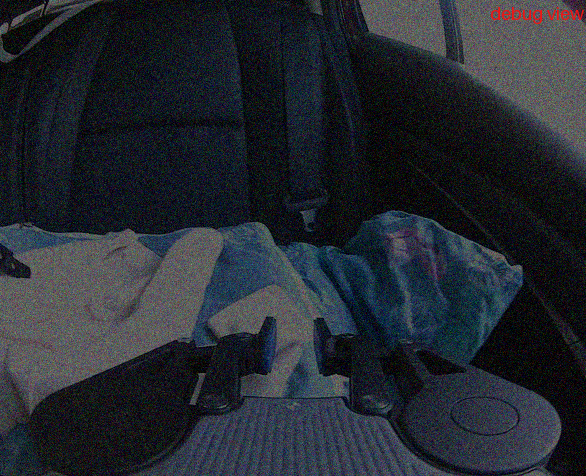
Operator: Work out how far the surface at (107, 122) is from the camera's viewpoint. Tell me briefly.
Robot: 297 mm.
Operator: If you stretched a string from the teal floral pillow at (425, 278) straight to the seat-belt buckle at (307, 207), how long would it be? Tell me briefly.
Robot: 229 mm or so.
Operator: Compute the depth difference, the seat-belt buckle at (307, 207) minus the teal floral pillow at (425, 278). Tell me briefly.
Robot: It's 178 mm deeper.
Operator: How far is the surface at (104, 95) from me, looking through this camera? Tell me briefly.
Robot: Approximately 275 mm.
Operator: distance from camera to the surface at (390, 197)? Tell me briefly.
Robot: Maybe 407 mm.
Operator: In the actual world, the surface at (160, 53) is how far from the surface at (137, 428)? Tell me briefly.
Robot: About 457 mm, straight-line.
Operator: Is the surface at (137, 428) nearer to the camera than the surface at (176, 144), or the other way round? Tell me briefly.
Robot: The surface at (137, 428), it seems.
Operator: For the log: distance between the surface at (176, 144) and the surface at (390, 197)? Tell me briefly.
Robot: Looks like 343 mm.
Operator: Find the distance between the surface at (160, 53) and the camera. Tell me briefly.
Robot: Maybe 287 mm.
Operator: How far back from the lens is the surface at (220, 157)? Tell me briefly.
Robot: The surface at (220, 157) sits about 395 mm away.
